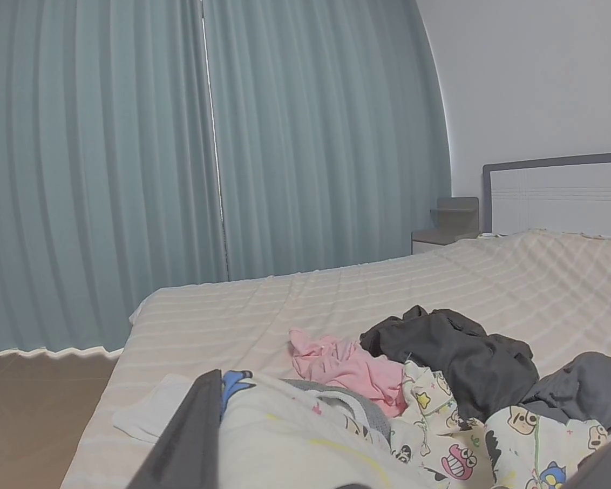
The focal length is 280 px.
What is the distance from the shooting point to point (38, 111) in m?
0.893

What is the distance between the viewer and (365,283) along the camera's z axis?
3.515 feet

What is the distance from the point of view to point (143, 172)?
3.916 feet

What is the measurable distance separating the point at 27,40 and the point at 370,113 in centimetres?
207.9

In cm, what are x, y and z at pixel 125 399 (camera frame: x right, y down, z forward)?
(-30.8, 29.4, 40.1)

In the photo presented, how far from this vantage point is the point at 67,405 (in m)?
0.779

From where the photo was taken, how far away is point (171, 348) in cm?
60.5

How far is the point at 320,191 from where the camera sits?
1.616m

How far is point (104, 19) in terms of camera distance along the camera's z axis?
953 millimetres

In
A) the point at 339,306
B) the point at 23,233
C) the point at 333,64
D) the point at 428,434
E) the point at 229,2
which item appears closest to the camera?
the point at 428,434

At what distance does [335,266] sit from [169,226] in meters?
0.981

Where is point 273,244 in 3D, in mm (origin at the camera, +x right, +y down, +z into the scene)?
(-171, -1, 1537)

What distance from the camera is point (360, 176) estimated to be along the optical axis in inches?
67.57

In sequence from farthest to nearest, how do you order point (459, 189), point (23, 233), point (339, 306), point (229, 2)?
1. point (459, 189)
2. point (229, 2)
3. point (23, 233)
4. point (339, 306)

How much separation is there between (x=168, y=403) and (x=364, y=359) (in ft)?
1.081

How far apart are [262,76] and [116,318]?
5.077 feet

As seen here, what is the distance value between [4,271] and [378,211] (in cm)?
222.9

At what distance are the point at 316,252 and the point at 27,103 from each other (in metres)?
1.818

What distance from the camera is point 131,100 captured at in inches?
43.53

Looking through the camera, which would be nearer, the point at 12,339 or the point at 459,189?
the point at 12,339

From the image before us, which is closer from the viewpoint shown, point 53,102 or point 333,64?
point 53,102

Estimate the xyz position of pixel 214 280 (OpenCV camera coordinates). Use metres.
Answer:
(-0.466, 0.191, 1.391)

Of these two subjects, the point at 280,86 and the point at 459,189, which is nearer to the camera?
the point at 280,86
